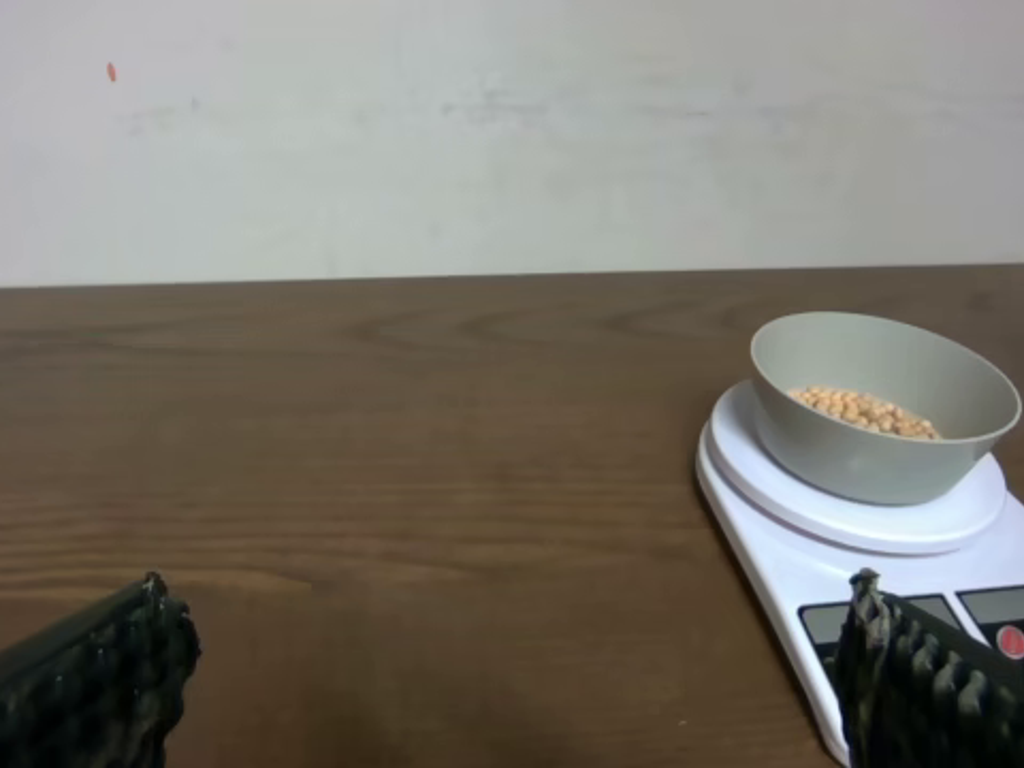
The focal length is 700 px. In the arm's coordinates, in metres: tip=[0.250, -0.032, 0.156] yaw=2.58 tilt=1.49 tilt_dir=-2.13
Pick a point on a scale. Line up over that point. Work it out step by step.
Scale: pixel (965, 553)
Spot straight below the gripper: below the picture
Gap right in the picture ≈ 0.205 m
Gap up in the picture ≈ 0.164 m
Picture right, in the arm's axes = (cos(yaw), sin(yaw)) = (cos(2.58), sin(2.58)) = (-0.846, 0.533)
Picture up, in the arm's axes = (-sin(yaw), cos(yaw)) = (-0.533, -0.846)
Move = gap right × picture right + gap up × picture up = 0.205 × (-0.846, 0.533) + 0.164 × (-0.533, -0.846) = (-0.261, -0.029) m
Goal = tip + move = (0.250, -0.032) + (-0.261, -0.029) = (-0.011, -0.061) m
Length of the move = √((-0.261)² + (-0.029)²) = 0.263 m
Lined up to begin with (within 0.02 m)? 0.263 ≥ 0.02, so no
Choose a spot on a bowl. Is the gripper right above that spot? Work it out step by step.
Bowl: pixel (841, 350)
Spot straight below the gripper: below the picture
Gap right in the picture ≈ 0.178 m
Gap up in the picture ≈ 0.271 m
Picture right, in the arm's axes = (cos(yaw), sin(yaw)) = (cos(2.58), sin(2.58)) = (-0.846, 0.533)
Picture up, in the arm's axes = (-sin(yaw), cos(yaw)) = (-0.533, -0.846)
Move = gap right × picture right + gap up × picture up = 0.178 × (-0.846, 0.533) + 0.271 × (-0.533, -0.846) = (-0.295, -0.134) m
Goal = tip + move = (0.250, -0.032) + (-0.295, -0.134) = (-0.045, -0.166) m
Length of the move = √((-0.295)² + (-0.134)²) = 0.324 m
Lined up (within 0.02 m)? 0.324 ≥ 0.02, so no
